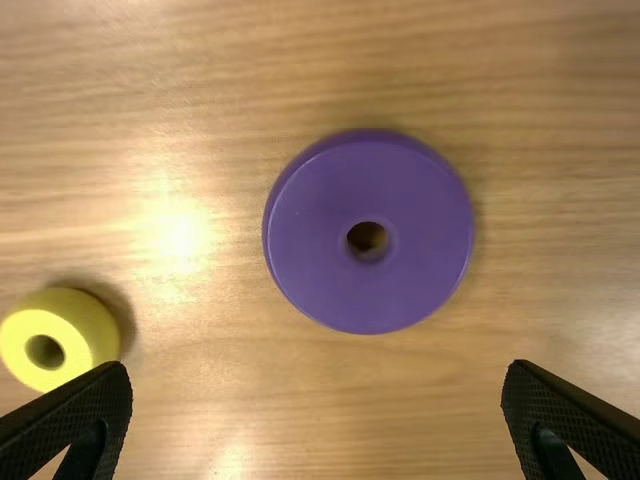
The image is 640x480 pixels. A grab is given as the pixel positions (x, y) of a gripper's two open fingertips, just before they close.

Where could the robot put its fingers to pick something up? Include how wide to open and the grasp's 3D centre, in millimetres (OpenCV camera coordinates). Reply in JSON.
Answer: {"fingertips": [[252, 243], [482, 214]], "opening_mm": 90, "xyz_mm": [20, -5, 152]}

